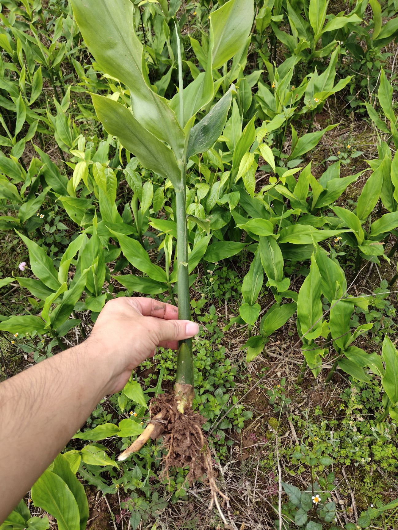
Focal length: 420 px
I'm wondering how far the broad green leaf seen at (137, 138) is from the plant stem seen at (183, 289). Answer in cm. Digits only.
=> 17.2
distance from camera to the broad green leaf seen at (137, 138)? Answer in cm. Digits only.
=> 44.5
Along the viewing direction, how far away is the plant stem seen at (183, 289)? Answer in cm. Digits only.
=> 48.7
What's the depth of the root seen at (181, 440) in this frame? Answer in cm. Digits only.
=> 44.6
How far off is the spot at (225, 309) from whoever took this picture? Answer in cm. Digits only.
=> 67.7
